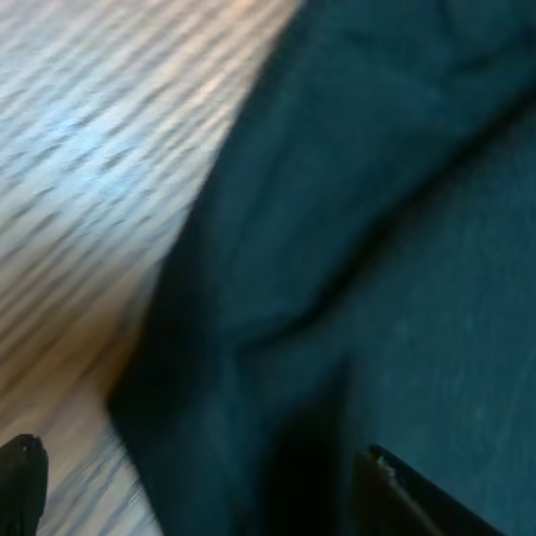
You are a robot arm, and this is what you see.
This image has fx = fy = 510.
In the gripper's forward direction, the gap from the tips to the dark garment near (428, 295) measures 5.0cm.
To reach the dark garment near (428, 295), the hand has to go right.
